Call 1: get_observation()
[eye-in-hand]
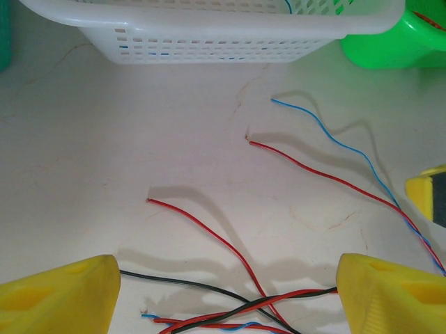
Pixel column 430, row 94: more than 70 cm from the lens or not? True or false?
false
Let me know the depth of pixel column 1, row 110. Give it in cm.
21.8 cm
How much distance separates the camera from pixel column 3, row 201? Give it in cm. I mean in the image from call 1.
20.5 cm
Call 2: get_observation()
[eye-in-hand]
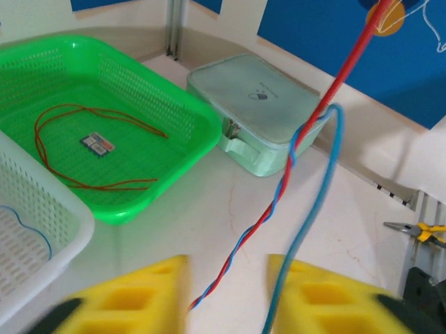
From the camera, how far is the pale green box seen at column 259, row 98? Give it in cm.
54.3 cm
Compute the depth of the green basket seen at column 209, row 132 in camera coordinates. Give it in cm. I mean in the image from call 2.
44.7 cm
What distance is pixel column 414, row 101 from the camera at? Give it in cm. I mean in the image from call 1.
32.8 cm
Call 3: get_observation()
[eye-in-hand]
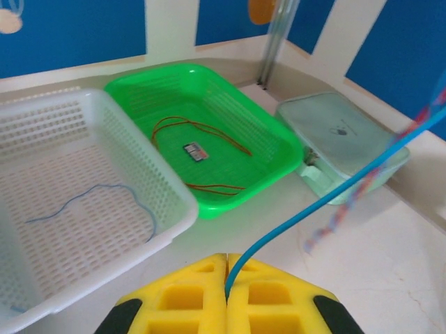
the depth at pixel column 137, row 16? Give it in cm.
52.4 cm
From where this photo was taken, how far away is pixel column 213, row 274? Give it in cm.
7.6 cm
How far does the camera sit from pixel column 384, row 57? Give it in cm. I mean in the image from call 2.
51.2 cm
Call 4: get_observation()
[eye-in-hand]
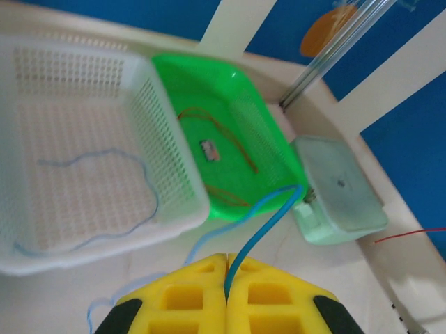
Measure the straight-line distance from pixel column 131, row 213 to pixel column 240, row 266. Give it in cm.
40.2 cm
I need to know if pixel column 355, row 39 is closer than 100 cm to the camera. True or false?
true
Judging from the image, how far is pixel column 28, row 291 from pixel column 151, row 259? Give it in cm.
16.0 cm
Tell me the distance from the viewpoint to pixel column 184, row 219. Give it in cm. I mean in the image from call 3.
36.8 cm
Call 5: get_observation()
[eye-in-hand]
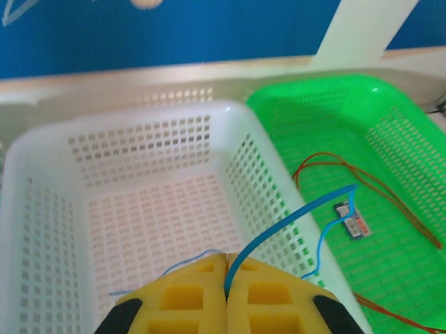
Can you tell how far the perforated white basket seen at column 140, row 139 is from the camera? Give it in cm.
32.9 cm
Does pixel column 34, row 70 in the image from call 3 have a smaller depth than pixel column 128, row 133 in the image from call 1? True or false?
false
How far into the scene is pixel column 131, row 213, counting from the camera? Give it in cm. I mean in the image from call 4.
44.9 cm
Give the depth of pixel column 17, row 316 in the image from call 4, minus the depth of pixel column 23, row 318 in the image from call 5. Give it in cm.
11.7 cm
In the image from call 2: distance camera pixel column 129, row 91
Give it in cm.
53.1 cm
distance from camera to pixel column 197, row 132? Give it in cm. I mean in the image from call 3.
63.5 cm
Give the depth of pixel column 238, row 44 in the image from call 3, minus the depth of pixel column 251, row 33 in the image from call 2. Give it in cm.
9.8 cm
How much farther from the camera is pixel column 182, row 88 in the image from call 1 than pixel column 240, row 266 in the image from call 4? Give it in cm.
17.8 cm
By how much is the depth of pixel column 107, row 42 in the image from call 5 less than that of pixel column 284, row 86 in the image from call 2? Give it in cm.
30.3 cm
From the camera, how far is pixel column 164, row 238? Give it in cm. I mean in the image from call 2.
40.4 cm
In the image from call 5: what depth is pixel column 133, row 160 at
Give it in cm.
34.7 cm
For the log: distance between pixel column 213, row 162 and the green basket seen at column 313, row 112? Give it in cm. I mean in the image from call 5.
18.0 cm
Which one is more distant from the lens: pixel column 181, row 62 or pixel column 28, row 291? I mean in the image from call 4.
pixel column 181, row 62
